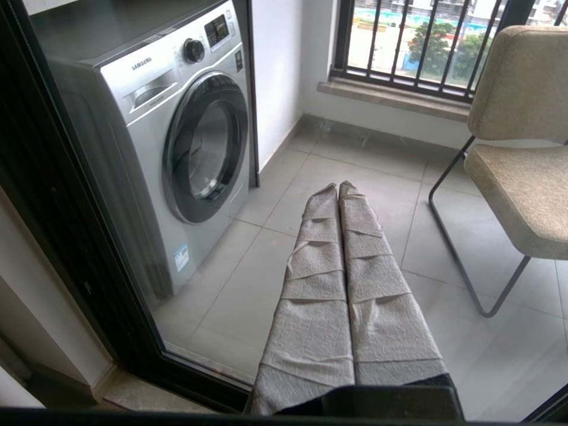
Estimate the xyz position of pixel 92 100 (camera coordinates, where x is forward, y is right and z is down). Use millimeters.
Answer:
(819, -398, -233)

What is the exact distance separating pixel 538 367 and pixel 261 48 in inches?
56.81

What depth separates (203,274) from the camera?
1.42m

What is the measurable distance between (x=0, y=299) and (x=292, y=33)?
143.9 centimetres

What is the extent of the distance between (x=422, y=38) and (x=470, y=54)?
22.9cm

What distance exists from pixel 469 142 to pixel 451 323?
28.00 inches

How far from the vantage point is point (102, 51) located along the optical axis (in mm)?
821

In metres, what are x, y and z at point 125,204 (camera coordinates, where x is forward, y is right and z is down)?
(0.980, -0.396, -0.020)

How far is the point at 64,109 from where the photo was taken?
0.62 metres

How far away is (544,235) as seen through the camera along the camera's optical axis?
102.1cm

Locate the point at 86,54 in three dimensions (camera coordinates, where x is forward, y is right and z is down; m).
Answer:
(0.794, -0.398, -0.319)

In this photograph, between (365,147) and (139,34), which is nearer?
(139,34)

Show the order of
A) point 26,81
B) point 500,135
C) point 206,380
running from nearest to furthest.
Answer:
point 26,81
point 206,380
point 500,135

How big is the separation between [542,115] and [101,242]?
4.841 feet

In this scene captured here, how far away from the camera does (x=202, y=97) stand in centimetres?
108.1

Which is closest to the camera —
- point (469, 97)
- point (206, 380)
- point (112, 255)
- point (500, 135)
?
point (112, 255)

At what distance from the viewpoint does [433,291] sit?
53.75 inches

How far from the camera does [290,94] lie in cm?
184.7

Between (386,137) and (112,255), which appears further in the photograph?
(386,137)

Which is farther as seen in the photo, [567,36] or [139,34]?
[567,36]

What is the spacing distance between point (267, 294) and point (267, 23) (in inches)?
39.28

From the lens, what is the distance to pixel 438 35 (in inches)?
66.76

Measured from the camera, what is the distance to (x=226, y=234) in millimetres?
1558
